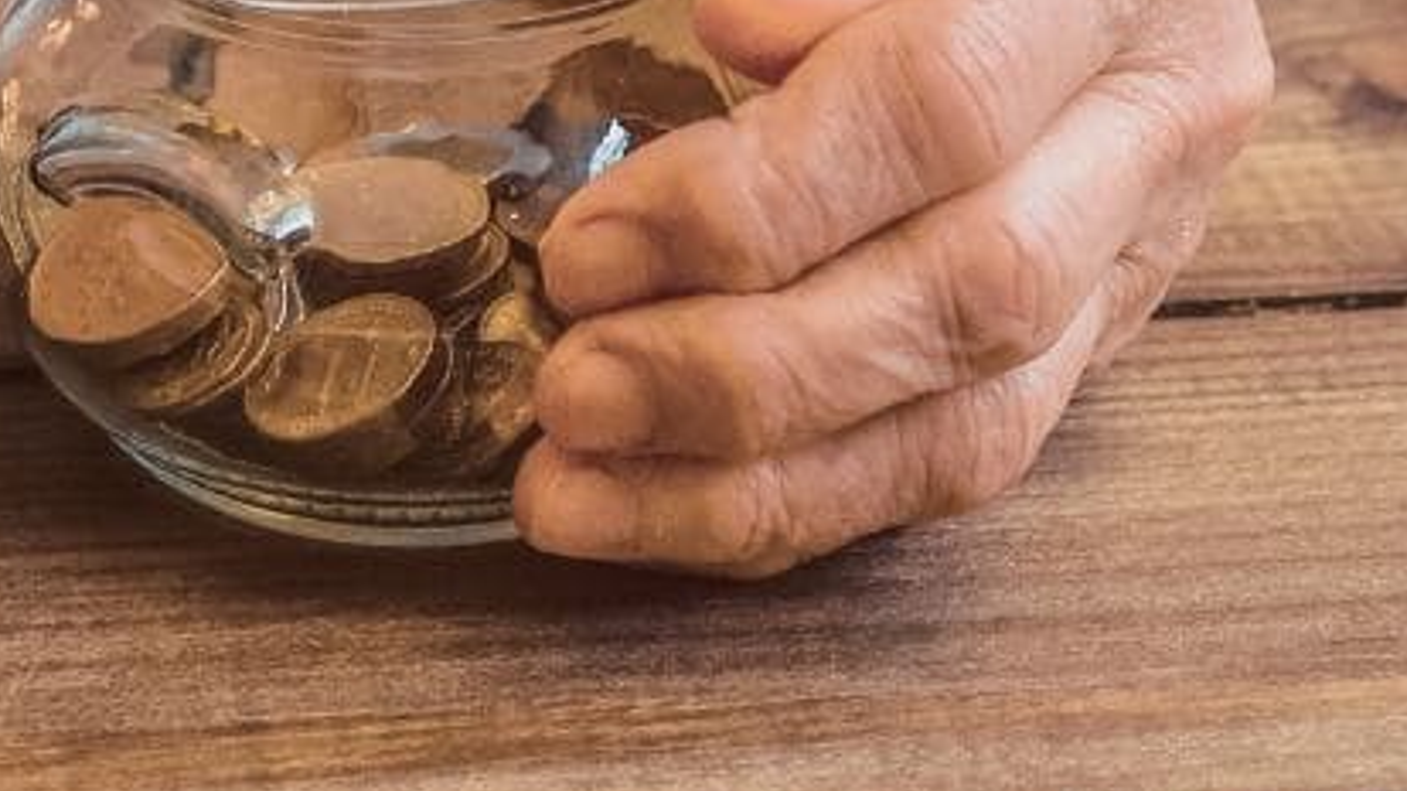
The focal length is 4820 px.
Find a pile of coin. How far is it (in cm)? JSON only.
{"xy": [321, 271], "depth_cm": 48.2}
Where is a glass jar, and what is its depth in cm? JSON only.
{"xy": [356, 49], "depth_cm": 48.9}
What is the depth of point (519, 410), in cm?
48.7
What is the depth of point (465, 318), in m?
0.485
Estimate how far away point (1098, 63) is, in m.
0.502
